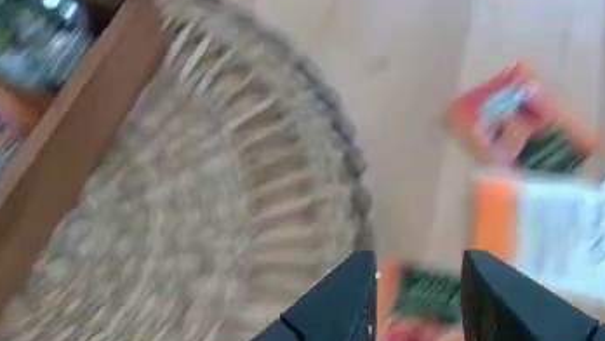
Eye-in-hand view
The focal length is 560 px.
How far does the camera sit from the surface at (153, 307) (centimetres)? Leave out the unit. 27.4
Camera-to-surface at (207, 223) range (centimetres)? Leave out the unit. 29.5
delta depth the surface at (438, 80) vs the surface at (176, 267) (centimetres)? Leave out the unit. 6.6
Camera-to-surface at (372, 100) range (centimetres)? Leave out the unit. 34.0
In this picture, how far from the camera is the surface at (91, 0) (centimetres)? Leave out the unit. 31.9
Report the depth value at the surface at (192, 89). I need it in centimetres. Leave out the unit. 33.5
